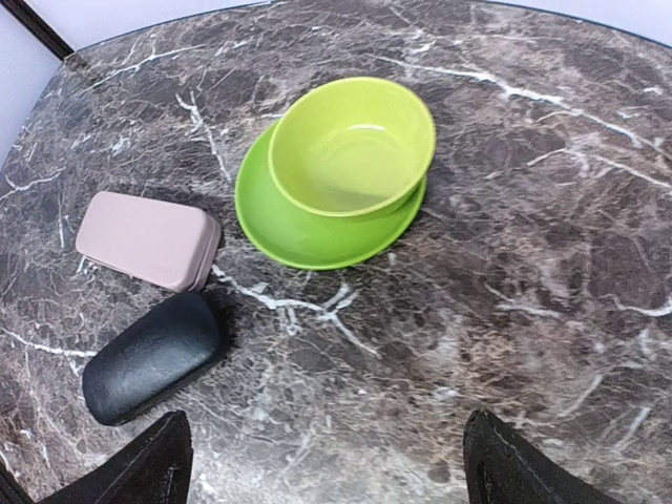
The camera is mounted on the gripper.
Question: What's the camera depth reading for the point at x=295, y=18, in cm? No need to be exact. Digits only.
Answer: 37

Question: What's the camera depth reading for the point at x=297, y=465, in cm? No need to be exact. Digits only.
Answer: 22

Question: What's the camera depth reading for the point at x=343, y=265, in cm? No need to be exact. Digits only.
Answer: 24

